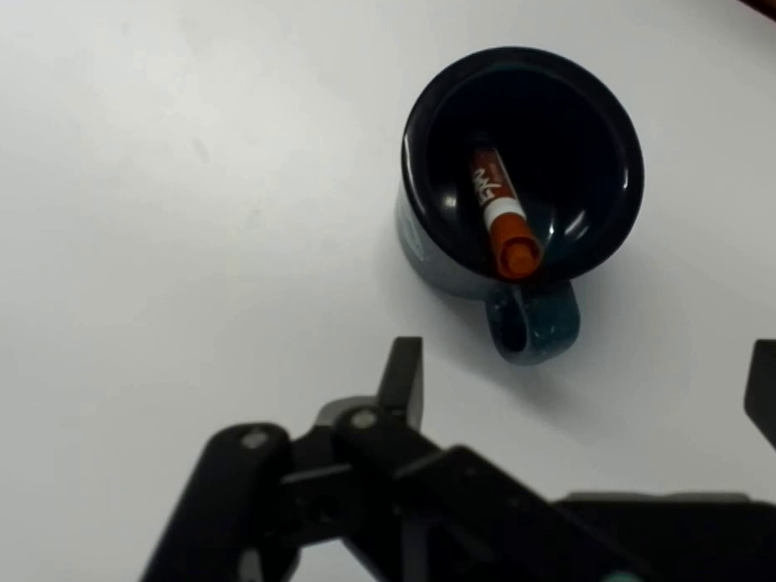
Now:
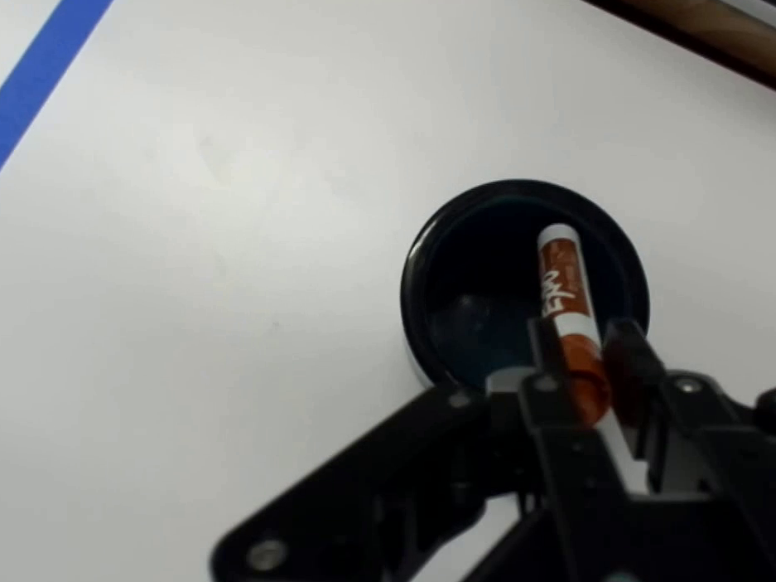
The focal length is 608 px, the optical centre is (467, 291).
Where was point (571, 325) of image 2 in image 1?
moved
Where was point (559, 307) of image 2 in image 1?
moved
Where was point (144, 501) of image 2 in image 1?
[120, 380]
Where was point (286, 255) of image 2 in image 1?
[268, 144]
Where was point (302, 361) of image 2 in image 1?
[283, 251]
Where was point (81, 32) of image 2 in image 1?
out of view
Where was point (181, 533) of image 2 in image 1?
[157, 412]
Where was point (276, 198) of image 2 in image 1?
[259, 85]
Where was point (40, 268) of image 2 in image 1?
[11, 140]
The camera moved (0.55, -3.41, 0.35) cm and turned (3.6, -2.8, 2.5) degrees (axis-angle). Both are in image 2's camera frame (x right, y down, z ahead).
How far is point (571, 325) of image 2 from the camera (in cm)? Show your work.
Match in image 1: it moved, so can't triangulate
Estimated depth ≈ 17.9 cm
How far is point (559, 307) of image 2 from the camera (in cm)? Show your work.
Match in image 1: it moved, so can't triangulate
Estimated depth ≈ 18.8 cm
